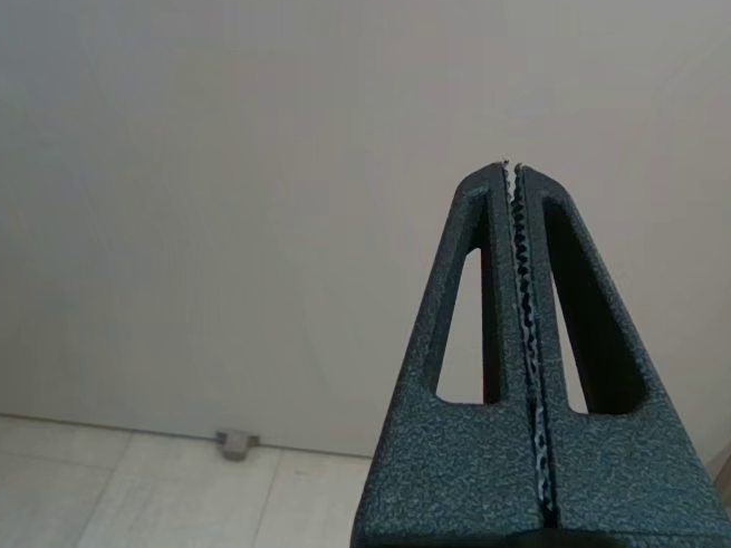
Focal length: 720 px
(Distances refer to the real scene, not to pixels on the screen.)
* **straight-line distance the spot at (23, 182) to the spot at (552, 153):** 49.6 centimeters
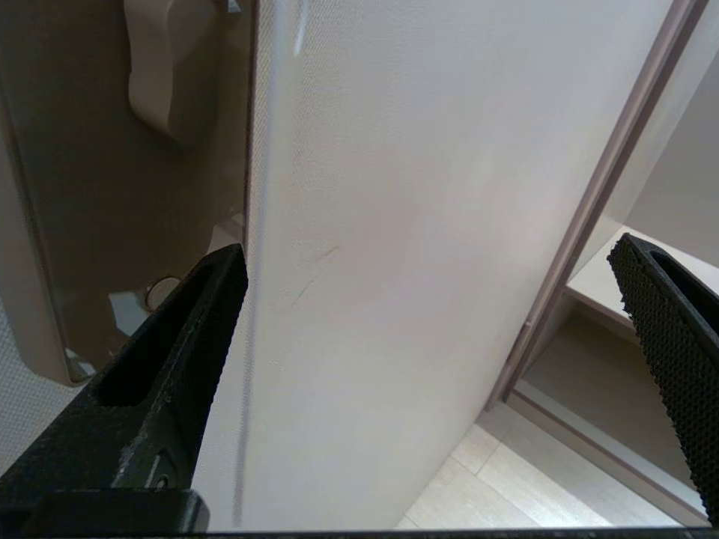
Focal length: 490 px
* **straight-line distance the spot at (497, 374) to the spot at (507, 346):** 11.8 centimeters
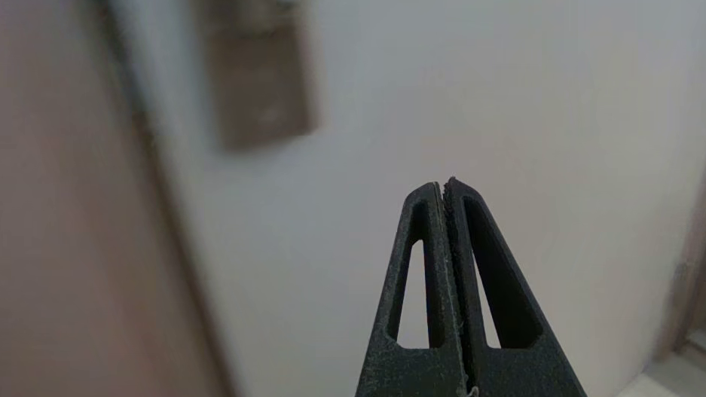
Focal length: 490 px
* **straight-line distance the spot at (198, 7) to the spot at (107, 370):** 32.2 centimeters
